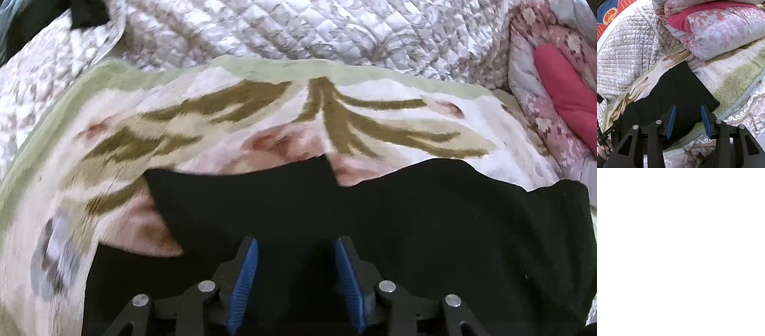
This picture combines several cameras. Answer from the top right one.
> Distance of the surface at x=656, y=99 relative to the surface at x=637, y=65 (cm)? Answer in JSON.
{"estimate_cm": 39.2}
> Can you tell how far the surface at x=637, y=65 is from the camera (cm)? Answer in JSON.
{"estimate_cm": 48.6}
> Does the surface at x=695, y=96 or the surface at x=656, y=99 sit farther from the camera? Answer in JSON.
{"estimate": "surface at x=656, y=99"}
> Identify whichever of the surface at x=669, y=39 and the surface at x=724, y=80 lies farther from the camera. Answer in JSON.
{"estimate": "surface at x=669, y=39"}
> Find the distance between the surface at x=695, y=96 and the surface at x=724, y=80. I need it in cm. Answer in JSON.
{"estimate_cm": 7.0}
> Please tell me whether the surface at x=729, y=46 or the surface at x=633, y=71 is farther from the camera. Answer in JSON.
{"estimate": "surface at x=633, y=71"}
